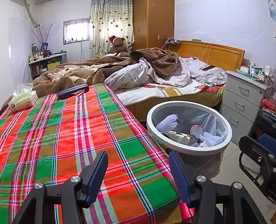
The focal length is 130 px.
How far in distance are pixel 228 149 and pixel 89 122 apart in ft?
3.531

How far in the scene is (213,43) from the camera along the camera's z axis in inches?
53.74

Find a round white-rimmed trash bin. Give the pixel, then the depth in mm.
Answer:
(187, 150), 238 mm

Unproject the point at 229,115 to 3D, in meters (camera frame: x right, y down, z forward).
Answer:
(0.802, 0.023, 0.962)

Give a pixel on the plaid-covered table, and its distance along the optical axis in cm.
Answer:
(54, 140), 26.6 cm

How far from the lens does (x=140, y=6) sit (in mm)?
1919

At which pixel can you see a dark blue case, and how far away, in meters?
(72, 92), 0.501 meters

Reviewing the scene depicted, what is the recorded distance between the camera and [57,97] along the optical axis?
0.498 metres

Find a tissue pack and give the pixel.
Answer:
(23, 99)

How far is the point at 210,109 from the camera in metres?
0.392

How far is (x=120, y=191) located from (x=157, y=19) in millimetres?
2482

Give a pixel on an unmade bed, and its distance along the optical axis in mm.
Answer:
(162,75), 1066 mm

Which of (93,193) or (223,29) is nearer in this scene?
(93,193)

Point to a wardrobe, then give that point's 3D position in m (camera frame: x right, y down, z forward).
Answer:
(153,15), at (0.265, -1.676, 1.831)

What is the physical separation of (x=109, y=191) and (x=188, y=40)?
2.247 meters

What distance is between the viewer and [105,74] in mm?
790

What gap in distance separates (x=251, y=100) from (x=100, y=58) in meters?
1.724

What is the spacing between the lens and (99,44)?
94.98 inches

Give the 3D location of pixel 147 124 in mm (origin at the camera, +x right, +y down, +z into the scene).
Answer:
(23, 31, 325)

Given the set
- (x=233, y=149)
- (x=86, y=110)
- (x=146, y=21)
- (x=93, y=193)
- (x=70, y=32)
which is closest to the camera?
(x=93, y=193)

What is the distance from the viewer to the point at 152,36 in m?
2.012

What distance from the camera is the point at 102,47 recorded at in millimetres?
2470

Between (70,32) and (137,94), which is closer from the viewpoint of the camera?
(137,94)
